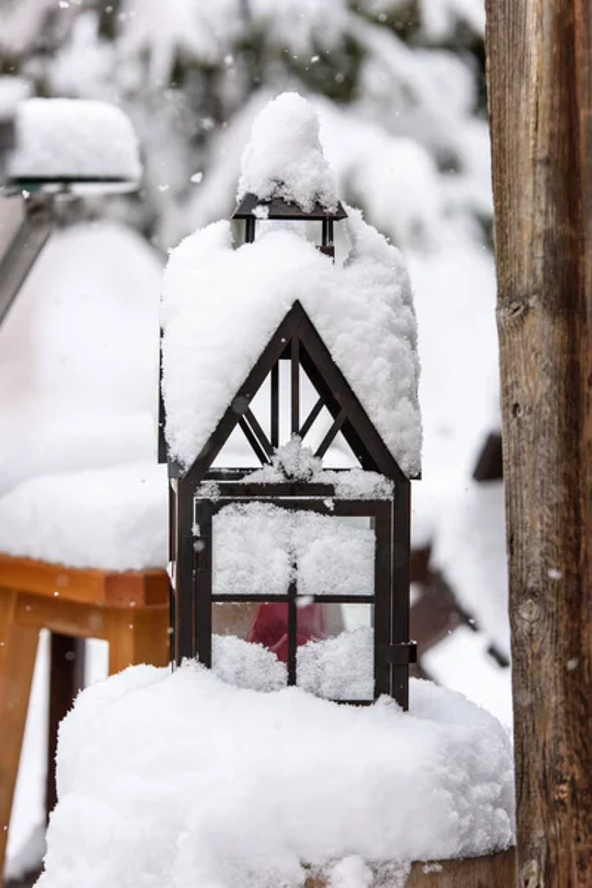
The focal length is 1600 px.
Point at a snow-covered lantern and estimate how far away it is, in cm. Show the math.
Position in the image: (293, 435)
Edges: (280, 98), (307, 688)
Apparent span = √((307 − 280)² + (688 − 98)²) = 591 px
Actual span ≈ 38.7 cm
Depth = focal length × actual span ÷ apparent span = 1600 × 38.7 ÷ 591 = 104.8 cm
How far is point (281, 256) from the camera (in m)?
1.048
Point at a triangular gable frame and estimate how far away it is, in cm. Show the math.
Position in the image: (323, 385)
Edges: (237, 391), (367, 415)
Apparent span = √((367 − 237)² + (415 − 391)²) = 132 px
Actual span ≈ 8.6 cm
Depth = focal length × actual span ÷ apparent span = 1600 × 8.6 ÷ 132 = 104.2 cm
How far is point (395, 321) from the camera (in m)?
1.063
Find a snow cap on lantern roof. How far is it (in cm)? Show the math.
Position in the image: (259, 302)
Edges: (165, 305), (416, 332)
Apparent span = √((416 − 165)² + (332 − 305)²) = 252 px
Actual span ≈ 16.5 cm
Depth = focal length × actual span ÷ apparent span = 1600 × 16.5 ÷ 252 = 104.8 cm
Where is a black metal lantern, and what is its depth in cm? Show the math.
Position in the image: (296, 523)
Edges: (256, 199), (314, 691)
Apparent span = √((314 − 256)² + (691 − 199)²) = 495 px
Actual span ≈ 32.4 cm
Depth = focal length × actual span ÷ apparent span = 1600 × 32.4 ÷ 495 = 104.7 cm
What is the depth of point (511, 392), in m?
0.990
